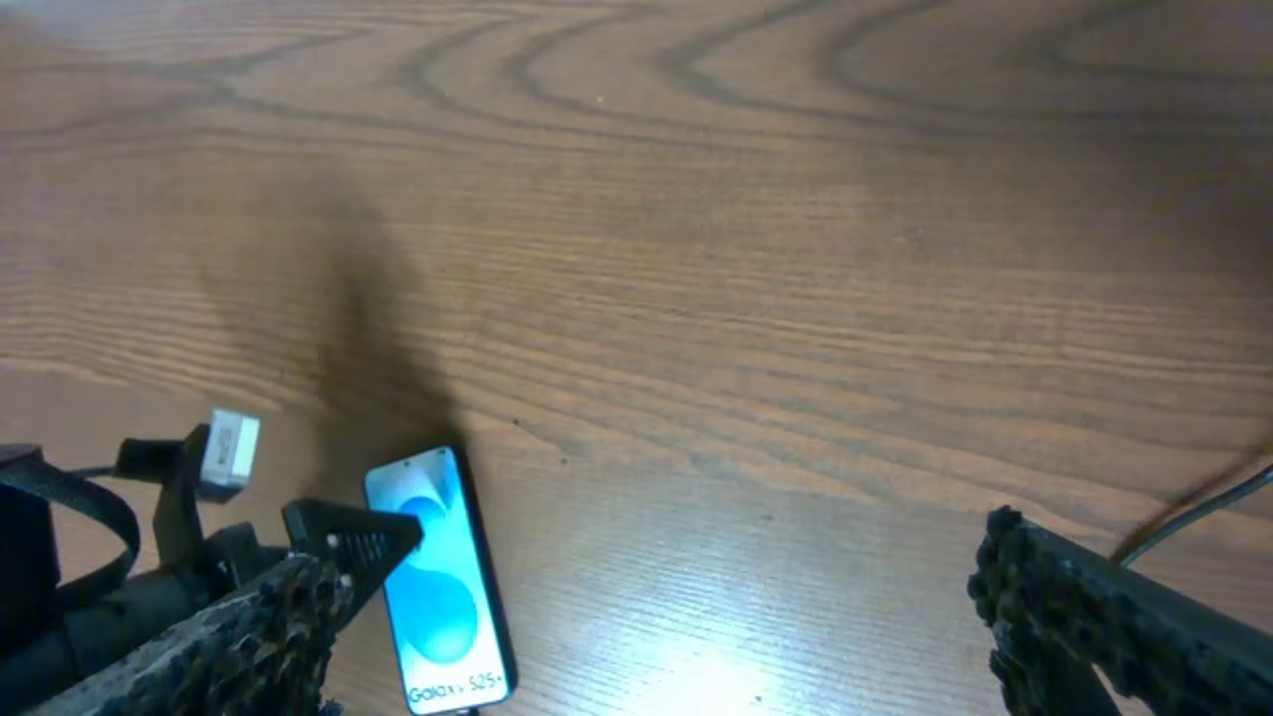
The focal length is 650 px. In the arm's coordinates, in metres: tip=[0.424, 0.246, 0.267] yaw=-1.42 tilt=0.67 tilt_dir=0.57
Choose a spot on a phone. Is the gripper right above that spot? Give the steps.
Phone: pixel (448, 627)
Spot straight below the gripper: (783, 505)
Gap right in the image ≈ -0.202 m
Gap up in the image ≈ -0.079 m
Image right, in the arm's axes = (cos(yaw), sin(yaw)) = (cos(-1.42), sin(-1.42)) = (0.150, -0.989)
Image up, in the arm's axes = (-sin(yaw), cos(yaw)) = (0.989, 0.150)
Move = gap right * image right + gap up * image up = -0.202 * (0.150, -0.989) + (-0.079) * (0.989, 0.150) = (-0.108, 0.188) m
Goal = tip + move = (0.424, 0.246) + (-0.108, 0.188) = (0.316, 0.434) m
Length of the move = sqrt((-0.108)^2 + 0.188^2) = 0.217 m
Lined up (within 0.02 m)? 0.217 >= 0.02, so no
